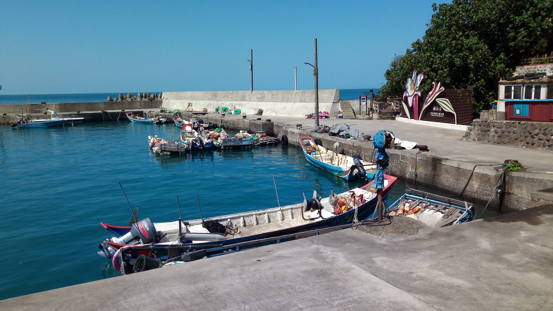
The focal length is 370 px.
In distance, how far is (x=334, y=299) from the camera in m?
5.42

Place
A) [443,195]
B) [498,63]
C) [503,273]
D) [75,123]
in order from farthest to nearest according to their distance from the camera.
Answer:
[75,123] → [498,63] → [443,195] → [503,273]

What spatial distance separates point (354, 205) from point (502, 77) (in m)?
18.1

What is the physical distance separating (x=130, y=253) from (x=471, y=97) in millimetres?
22557

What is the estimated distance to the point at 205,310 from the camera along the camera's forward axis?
5.19m

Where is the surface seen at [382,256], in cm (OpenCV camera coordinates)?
(195, 185, 681)

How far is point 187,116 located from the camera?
171 ft

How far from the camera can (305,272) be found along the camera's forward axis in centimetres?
626

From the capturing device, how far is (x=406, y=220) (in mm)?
8522

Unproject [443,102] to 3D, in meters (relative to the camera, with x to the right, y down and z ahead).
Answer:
(11.73, -3.76, 26.26)

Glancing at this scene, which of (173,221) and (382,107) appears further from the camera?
(382,107)

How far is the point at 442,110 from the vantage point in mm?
26696

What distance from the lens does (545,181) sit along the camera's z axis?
1279cm

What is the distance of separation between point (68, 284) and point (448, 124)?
2476 cm

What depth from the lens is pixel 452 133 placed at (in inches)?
965

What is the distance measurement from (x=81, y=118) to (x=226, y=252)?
57.5m

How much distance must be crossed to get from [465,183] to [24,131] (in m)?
52.4

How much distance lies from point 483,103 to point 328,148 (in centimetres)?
1082

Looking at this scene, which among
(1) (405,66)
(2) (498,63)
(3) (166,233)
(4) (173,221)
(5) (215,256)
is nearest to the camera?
(5) (215,256)

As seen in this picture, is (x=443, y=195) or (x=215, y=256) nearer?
(x=215, y=256)

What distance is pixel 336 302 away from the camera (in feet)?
17.5

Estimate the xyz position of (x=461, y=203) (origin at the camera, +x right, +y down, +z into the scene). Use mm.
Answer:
(5684, 1474, 11464)

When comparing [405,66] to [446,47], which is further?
[405,66]
